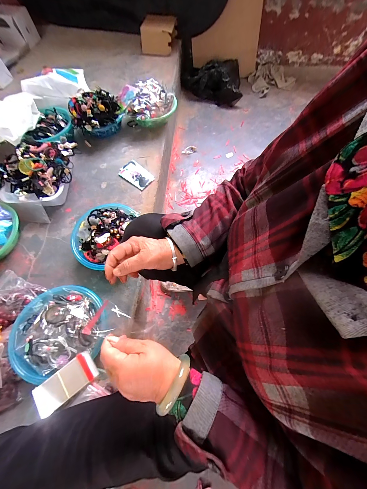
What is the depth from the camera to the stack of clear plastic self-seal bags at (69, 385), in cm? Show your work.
Edge pixels: (36, 407), (93, 361)
Physical size across the view ~ 16.5 cm
Size in pixels = sqrt((93 - 36)**2 + (407 - 361)**2) = 73 px
Focal length ~ 200 px
Depth = focal length * physical size / size in pixels = 200 * 16.5 / 73 = 45.2 cm
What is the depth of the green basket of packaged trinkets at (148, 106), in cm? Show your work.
Edge pixels: (121, 102), (177, 102)
Physical size across the view ~ 26.3 cm
Size in pixels = 177 - 121 = 56 px
Depth = focal length * physical size / size in pixels = 200 * 26.3 / 56 = 93.9 cm
